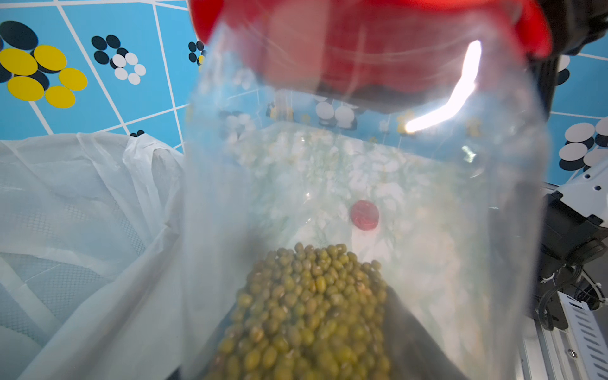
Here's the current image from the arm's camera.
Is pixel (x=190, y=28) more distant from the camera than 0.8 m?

No

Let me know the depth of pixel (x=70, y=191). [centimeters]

20.2 cm

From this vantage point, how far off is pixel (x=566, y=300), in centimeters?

34.9 cm

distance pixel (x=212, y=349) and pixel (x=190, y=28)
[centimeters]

64.5 cm

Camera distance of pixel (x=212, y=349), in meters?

0.047 m

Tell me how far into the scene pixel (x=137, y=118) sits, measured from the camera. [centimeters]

45.9 cm

